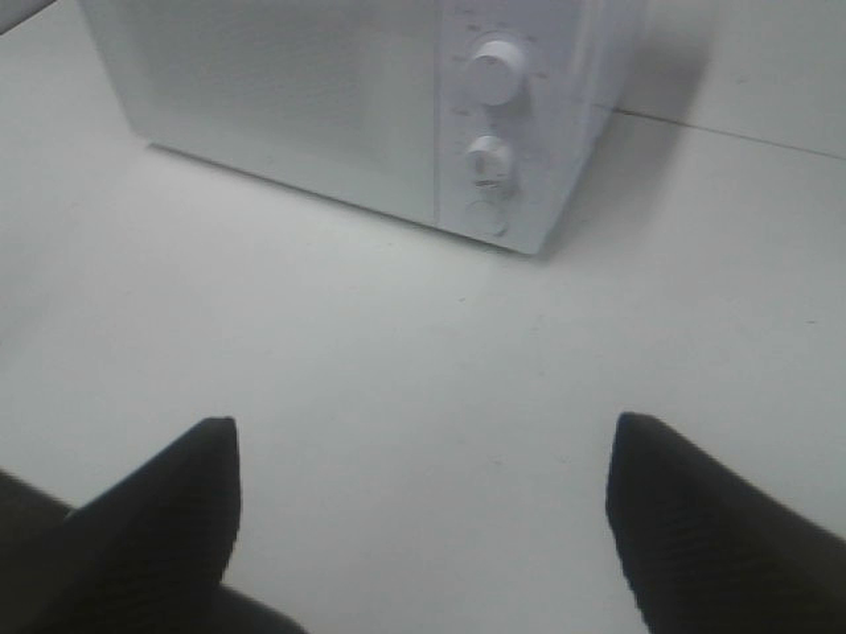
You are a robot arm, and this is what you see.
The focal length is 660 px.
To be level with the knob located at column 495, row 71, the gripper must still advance 0.342 m.
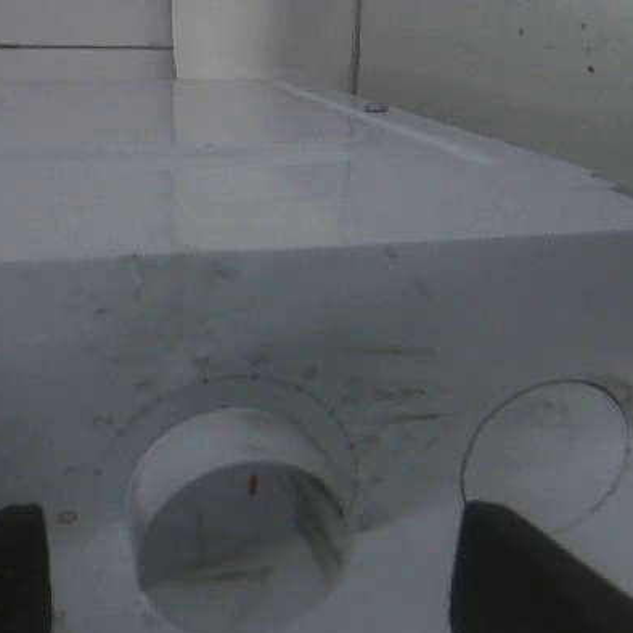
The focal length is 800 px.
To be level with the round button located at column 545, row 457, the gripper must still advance 0.036 m.
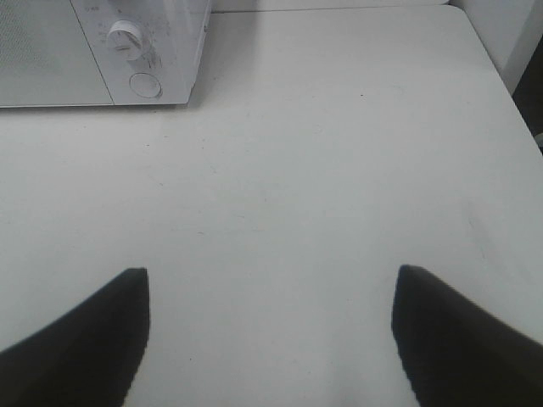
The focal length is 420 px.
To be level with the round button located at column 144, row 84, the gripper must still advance 0.411 m.
